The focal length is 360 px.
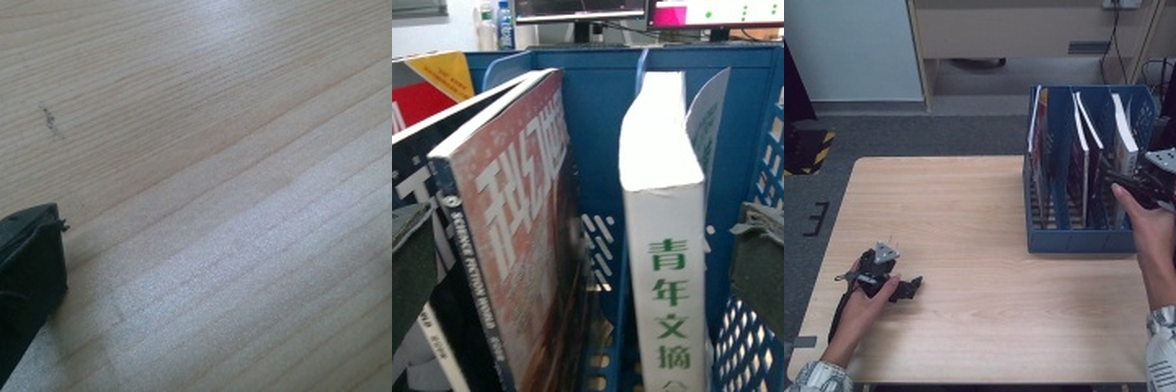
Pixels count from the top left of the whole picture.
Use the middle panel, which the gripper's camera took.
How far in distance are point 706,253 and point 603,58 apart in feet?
0.592

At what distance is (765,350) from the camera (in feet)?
0.719

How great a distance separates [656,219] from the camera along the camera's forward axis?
8.4 cm

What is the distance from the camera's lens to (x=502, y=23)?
142.6 cm

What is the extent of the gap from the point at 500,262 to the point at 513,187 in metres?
0.032

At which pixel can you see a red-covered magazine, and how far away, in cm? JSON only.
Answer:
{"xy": [525, 228], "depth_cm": 15.3}

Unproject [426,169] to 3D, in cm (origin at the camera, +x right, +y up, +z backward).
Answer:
(-5.9, 1.0, -12.5)

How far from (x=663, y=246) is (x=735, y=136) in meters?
0.204

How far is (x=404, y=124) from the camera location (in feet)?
0.734

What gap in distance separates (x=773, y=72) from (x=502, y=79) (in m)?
0.174

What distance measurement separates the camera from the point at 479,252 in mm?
110

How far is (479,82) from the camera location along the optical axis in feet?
0.900

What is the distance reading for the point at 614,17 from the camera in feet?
5.178

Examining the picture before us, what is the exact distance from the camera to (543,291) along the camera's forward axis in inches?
6.92

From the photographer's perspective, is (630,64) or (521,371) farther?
(630,64)

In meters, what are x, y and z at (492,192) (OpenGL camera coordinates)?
(-0.034, 0.001, -0.122)

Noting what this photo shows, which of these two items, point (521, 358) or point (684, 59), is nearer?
point (521, 358)

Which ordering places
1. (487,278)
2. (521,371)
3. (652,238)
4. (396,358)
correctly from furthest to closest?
(396,358), (521,371), (487,278), (652,238)
